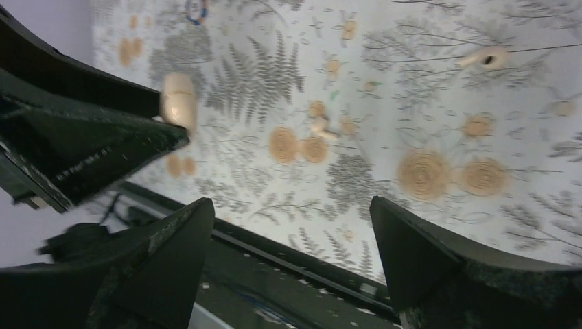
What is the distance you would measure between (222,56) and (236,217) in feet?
0.66

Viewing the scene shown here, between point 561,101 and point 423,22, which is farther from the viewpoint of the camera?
point 423,22

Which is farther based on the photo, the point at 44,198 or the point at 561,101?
the point at 561,101

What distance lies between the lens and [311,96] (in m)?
0.29

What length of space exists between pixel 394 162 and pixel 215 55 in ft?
0.83

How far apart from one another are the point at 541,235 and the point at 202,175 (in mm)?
367

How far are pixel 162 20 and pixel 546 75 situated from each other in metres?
0.45

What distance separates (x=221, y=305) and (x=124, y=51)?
44.0 cm

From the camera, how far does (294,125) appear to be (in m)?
0.31

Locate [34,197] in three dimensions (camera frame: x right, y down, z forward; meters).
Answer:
(-0.149, 0.017, 0.168)

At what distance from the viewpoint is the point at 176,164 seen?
44.8cm

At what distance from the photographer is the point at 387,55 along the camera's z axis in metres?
0.25

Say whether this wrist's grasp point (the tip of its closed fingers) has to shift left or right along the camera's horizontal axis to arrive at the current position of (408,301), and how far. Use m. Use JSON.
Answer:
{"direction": "right", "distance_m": 0.041}

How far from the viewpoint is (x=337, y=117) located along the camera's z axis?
0.28m

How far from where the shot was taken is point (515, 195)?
208 millimetres

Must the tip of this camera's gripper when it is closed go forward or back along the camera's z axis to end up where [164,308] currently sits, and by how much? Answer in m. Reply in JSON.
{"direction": "back", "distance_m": 0.055}

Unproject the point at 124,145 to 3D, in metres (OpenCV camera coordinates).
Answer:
(-0.106, -0.014, 0.184)

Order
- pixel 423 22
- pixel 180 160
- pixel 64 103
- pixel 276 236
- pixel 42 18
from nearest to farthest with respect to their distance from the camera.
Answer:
pixel 64 103, pixel 423 22, pixel 276 236, pixel 180 160, pixel 42 18

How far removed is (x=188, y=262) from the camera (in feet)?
0.38

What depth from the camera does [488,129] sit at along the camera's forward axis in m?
0.21

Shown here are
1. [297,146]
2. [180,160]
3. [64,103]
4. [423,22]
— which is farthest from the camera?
[180,160]

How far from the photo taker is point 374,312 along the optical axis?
0.936 feet

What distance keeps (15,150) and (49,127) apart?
0.062ft

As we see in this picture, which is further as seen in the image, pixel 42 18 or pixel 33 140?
pixel 42 18

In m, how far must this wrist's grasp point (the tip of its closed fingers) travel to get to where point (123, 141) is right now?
0.12

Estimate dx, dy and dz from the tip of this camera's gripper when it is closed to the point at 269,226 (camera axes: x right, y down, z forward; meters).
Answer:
(-0.028, 0.051, 0.202)

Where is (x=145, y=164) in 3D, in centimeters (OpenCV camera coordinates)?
(-9.9, -0.2, 19.7)
